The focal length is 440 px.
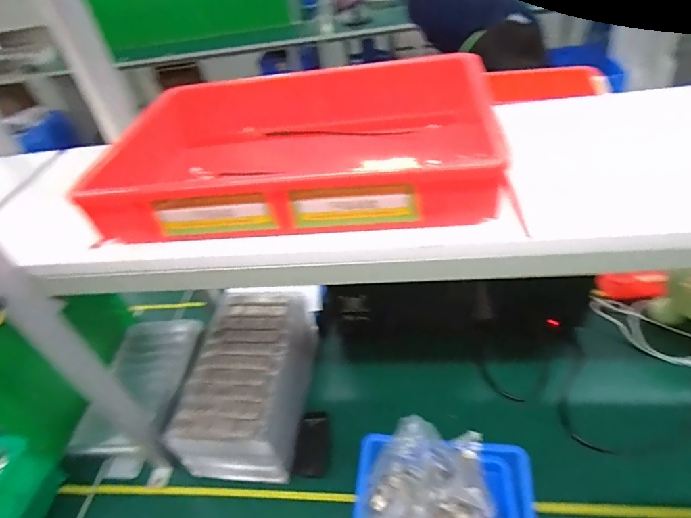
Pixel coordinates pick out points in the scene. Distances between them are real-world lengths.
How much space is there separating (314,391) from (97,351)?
0.59m

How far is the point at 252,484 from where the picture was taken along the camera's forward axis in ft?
2.42

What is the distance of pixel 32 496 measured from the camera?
2.365 feet

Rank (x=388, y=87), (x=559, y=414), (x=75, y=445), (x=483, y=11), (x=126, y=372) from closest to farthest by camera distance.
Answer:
(x=388, y=87)
(x=559, y=414)
(x=75, y=445)
(x=126, y=372)
(x=483, y=11)

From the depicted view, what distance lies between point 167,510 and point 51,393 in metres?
0.28

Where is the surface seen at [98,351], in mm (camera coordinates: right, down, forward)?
(-612, 230, 1093)

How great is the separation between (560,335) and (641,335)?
15.1 centimetres

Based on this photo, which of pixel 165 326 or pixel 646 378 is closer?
pixel 646 378

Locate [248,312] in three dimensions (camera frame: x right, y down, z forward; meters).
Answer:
(-0.184, 0.102, 0.839)

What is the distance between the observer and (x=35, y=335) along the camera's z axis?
579mm

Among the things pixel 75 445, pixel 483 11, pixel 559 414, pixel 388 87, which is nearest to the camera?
pixel 388 87

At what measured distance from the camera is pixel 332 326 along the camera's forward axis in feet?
3.04

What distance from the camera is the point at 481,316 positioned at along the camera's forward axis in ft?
2.79

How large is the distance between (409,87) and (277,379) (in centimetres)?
49.2

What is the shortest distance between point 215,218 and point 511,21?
1.11 metres

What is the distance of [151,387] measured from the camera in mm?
923

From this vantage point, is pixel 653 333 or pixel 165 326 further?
pixel 165 326

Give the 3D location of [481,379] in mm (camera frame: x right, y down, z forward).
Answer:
(257, 226, 832)

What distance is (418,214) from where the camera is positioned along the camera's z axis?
432 mm

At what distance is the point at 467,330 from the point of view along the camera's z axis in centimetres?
85.5

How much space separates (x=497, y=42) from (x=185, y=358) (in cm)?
114.0

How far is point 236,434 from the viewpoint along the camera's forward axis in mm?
661

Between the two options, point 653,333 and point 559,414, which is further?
point 653,333
